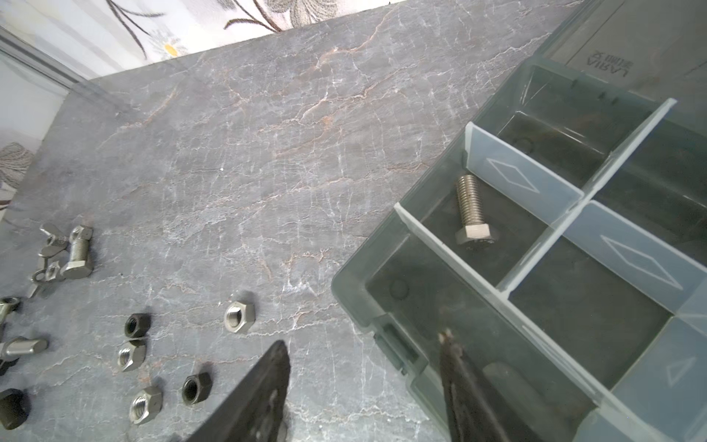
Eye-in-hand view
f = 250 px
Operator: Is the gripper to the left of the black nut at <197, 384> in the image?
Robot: No.
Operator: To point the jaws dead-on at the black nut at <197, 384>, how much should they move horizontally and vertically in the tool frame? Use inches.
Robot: Left: 5.5 in / down: 5.2 in.
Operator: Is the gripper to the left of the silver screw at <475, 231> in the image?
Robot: Yes.
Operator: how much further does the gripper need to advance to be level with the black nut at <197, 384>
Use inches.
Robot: About 2.7 in.
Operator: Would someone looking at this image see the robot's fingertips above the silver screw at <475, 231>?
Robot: No.
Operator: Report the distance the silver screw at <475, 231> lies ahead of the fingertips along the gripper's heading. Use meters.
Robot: About 0.078 m.
